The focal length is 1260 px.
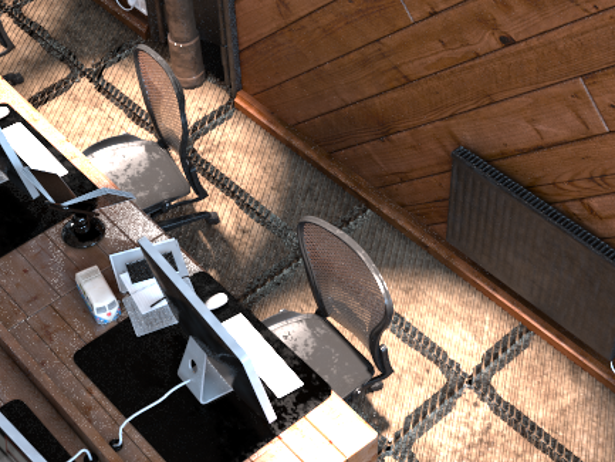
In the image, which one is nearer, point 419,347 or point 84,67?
point 419,347

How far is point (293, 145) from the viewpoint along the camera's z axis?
6796mm

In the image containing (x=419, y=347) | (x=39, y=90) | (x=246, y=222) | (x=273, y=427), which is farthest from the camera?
(x=39, y=90)

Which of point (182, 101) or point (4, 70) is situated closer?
point (182, 101)

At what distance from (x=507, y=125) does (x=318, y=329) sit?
3.88 ft

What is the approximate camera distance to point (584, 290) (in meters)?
5.44

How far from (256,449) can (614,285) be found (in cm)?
168

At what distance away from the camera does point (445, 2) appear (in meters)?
5.26

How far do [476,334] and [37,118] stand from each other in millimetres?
2323

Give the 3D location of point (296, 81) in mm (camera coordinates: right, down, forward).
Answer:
(-60, -770, 6536)

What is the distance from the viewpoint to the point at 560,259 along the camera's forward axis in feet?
17.9

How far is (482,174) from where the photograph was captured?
556 cm

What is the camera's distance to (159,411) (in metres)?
4.84

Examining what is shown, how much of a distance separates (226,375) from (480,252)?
1.74m

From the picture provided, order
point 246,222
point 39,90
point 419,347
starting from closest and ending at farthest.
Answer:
point 419,347, point 246,222, point 39,90

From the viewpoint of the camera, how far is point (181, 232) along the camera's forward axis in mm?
6467

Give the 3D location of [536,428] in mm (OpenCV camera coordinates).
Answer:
(1017, 880, 5622)

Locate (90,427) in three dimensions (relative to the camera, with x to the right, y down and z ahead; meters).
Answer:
(-0.82, 0.74, 4.70)

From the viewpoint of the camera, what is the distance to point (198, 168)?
6771 mm

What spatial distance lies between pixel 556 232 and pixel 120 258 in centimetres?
186

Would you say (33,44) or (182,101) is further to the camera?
(33,44)

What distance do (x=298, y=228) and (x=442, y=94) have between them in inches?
38.8

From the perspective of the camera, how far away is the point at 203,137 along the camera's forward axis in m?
6.93
